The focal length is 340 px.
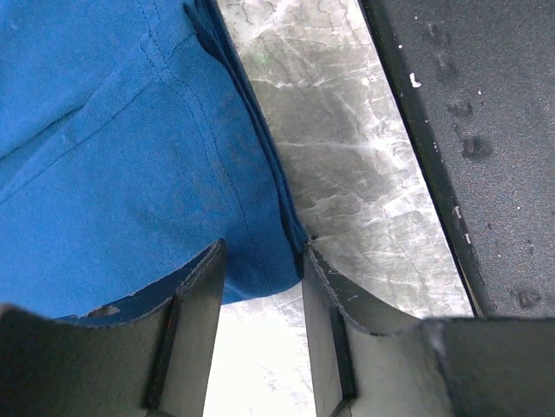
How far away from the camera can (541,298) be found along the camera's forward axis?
12.6 cm

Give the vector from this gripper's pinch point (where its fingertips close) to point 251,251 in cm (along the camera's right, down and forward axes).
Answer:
(-0.6, 0.2, 1.4)

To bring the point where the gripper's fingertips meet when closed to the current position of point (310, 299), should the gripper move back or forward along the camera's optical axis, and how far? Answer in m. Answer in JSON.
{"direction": "back", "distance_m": 0.034}

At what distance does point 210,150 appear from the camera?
0.522 ft

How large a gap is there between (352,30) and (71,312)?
0.221 meters

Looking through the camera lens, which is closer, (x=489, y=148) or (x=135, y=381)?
(x=135, y=381)

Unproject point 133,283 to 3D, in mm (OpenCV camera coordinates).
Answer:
(-81, 41, 192)

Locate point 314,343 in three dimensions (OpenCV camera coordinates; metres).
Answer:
(0.012, 0.040, 0.103)

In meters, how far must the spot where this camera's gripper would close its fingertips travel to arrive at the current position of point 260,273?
0.020

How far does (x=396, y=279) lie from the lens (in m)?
0.144

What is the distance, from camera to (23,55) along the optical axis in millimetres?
181

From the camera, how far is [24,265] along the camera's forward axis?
212 millimetres

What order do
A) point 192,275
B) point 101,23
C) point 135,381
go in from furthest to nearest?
point 101,23, point 192,275, point 135,381

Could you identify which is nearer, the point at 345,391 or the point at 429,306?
the point at 345,391

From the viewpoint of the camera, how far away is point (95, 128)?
0.179m

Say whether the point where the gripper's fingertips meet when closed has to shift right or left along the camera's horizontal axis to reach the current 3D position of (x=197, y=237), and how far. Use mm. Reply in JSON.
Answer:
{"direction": "left", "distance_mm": 34}

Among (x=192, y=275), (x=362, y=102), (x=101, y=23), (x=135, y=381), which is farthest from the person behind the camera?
(x=101, y=23)

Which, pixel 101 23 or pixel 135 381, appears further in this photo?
pixel 101 23

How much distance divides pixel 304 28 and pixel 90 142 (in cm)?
12.7

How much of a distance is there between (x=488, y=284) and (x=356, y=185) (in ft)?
0.211

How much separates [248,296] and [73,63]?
15.1cm

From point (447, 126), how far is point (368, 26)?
0.158ft

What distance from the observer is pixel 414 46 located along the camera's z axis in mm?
124

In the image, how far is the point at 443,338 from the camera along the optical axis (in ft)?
0.105

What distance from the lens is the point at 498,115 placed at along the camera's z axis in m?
0.118

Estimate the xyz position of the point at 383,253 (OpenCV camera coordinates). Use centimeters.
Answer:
(4.6, 1.8, 14.4)

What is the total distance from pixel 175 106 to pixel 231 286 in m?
0.092
